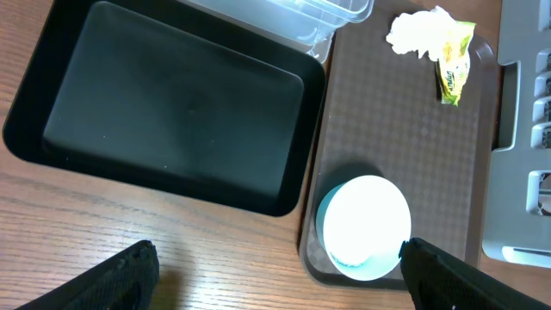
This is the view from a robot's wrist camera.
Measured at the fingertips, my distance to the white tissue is 41 cm.
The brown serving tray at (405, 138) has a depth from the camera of 40 cm.
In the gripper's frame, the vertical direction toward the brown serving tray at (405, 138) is down.
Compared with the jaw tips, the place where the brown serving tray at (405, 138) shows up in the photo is higher.
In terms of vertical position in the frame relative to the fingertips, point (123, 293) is further down.
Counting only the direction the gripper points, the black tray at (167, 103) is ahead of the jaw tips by 23 cm.
